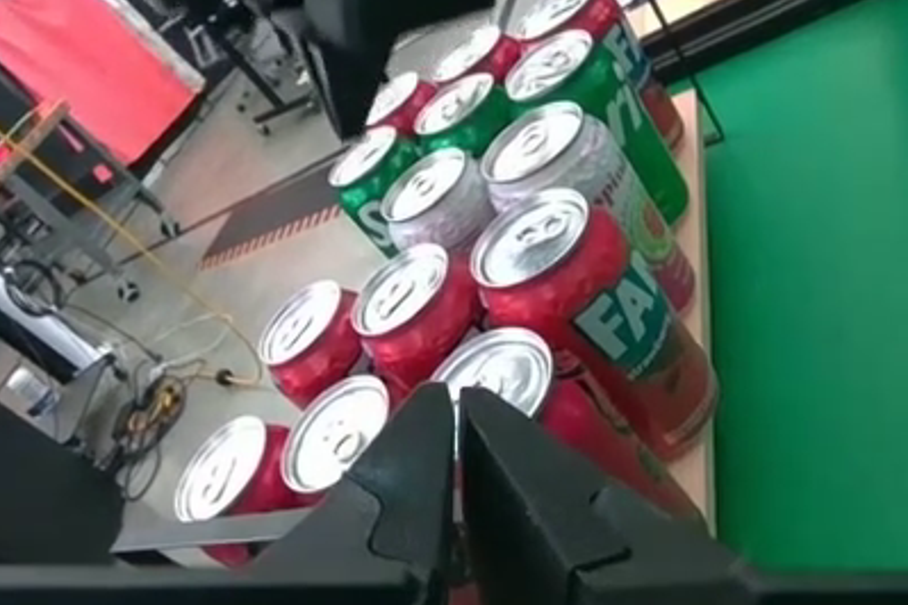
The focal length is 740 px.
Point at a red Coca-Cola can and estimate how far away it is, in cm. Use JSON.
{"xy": [312, 351], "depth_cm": 36.0}
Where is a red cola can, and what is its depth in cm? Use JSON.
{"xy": [579, 5], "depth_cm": 42.5}
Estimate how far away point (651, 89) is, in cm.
44.9
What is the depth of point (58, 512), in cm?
229.5
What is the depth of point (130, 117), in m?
5.31
